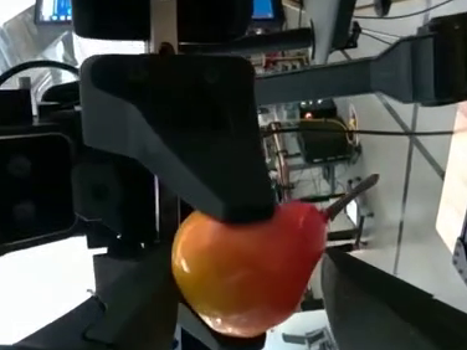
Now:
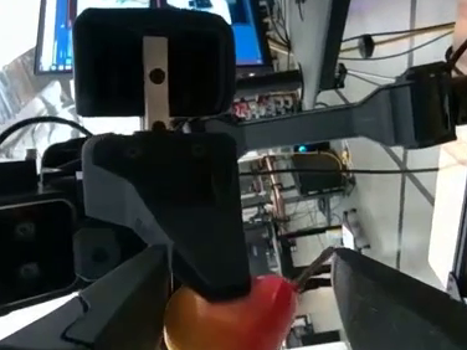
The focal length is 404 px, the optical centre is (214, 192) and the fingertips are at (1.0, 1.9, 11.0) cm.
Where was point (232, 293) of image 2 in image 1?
[252, 215]
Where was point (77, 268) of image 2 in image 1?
[76, 207]
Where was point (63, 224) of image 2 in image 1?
[61, 160]
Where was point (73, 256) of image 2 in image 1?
[72, 194]
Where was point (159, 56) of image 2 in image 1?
out of view
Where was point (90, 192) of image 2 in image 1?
[88, 120]
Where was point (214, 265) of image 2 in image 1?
[230, 189]
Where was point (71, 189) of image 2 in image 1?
[69, 123]
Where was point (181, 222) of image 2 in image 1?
[193, 148]
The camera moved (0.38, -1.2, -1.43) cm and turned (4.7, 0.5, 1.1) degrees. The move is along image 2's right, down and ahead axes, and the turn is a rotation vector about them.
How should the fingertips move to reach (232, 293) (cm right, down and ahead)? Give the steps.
In image 1: (252, 215)
Lens distortion: small
With the camera's turn undone = (252, 215) rotated by (-4.7, -0.5, -1.1) degrees = (249, 248)
Parallax in y = 248 - 293 = -45 px
Pixels from centre = 248 - 192 = 56 px
Depth = (focal length * move down - pixels from centre * move ahead) / parallax = (404 * (-1.2) - 56 * (-1.43)) / (-45) = (-484.8 - (-80.08)) / (-45) = -404.72 / (-45) = 9.0 cm
Right of the camera = (x - centre x) * depth / focal length = (232 - 214) * 9.0 / 404 = 0.4 cm
Down from the camera = (y - centre y) * depth / focal length = (293 - 192) * 9.0 / 404 = 2.2 cm
Offset = (right, down, depth) - fingertips = (0.4, 2.2, 9.0) - (1.0, 1.9, 11.0) = (-0.6, 0.3, -2.0) cm
If I closed now, would that point be between the fingertips? yes
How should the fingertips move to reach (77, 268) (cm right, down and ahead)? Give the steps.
In image 1: (76, 207)
Lens distortion: small
With the camera's turn undone = (76, 207) rotated by (-4.7, -0.5, -1.1) degrees = (72, 243)
Parallax in y = 243 - 268 = -25 px
Pixels from centre = 243 - 192 = 51 px
Depth = (focal length * move down - pixels from centre * move ahead) / parallax = (404 * (-1.2) - 51 * (-1.43)) / (-25) = (-484.8 - (-72.93)) / (-25) = -411.87 / (-25) = 16.5 cm
Right of the camera = (x - centre x) * depth / focal length = (77 - 214) * 16.5 / 404 = -5.6 cm
Down from the camera = (y - centre y) * depth / focal length = (268 - 192) * 16.5 / 404 = 3.1 cm
Offset = (right, down, depth) - fingertips = (-5.6, 3.1, 16.5) - (1.0, 1.9, 11.0) = (-6.6, 1.2, 5.5) cm
If I closed now, would that point be between the fingertips? no
